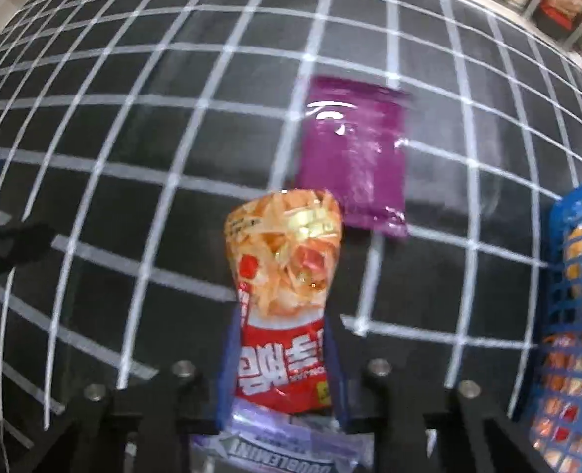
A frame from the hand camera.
Find the purple snack packet. Give the pixel, then the depth in meters. (353,155), 0.128 m
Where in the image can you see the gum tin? can't see any gum tin
how far away is the surface at (281,291) from the camera in this shot
I need it in meters. 0.109 m
